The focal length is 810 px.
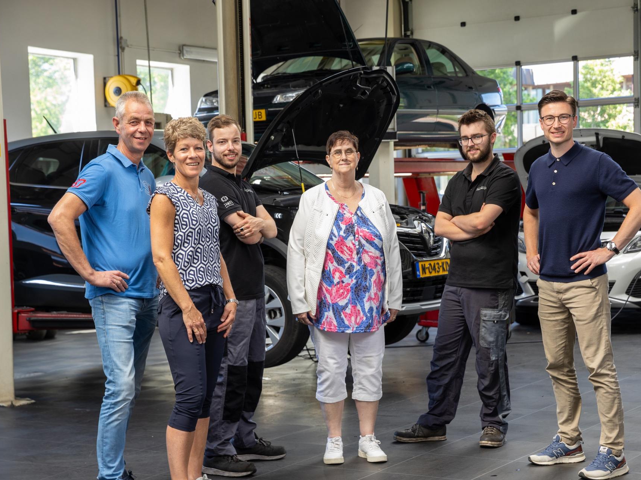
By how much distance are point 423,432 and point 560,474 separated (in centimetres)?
85

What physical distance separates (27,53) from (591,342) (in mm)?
10514

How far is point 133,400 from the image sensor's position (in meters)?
3.49

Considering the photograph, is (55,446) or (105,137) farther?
(105,137)

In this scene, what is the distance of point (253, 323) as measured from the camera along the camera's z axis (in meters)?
3.93

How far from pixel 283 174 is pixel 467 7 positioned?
1285 cm

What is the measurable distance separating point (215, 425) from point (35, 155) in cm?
370

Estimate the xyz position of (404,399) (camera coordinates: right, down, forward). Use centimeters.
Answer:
(56, 108, 544)

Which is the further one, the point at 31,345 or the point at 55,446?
the point at 31,345

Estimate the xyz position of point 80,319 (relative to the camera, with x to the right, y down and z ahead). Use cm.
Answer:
(-178, 59, 602)

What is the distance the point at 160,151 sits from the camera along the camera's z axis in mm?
6357

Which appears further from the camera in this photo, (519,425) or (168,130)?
(519,425)

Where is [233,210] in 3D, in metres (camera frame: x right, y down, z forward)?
(-0.41, -0.14, 3.81)

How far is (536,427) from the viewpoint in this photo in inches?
181

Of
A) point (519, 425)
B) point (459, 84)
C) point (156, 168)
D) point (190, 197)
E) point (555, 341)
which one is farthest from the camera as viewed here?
point (459, 84)

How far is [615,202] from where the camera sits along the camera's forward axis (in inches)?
343

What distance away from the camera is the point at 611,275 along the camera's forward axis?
762cm

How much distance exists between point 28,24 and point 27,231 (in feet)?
22.1

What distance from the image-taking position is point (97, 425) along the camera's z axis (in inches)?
197

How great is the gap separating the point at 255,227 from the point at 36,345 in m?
5.42

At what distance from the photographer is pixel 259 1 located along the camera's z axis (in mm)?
8246

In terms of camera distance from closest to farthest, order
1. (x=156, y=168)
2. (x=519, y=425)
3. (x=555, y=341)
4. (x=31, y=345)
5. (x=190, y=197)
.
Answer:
(x=190, y=197) → (x=555, y=341) → (x=519, y=425) → (x=156, y=168) → (x=31, y=345)

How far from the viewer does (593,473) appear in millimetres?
3601
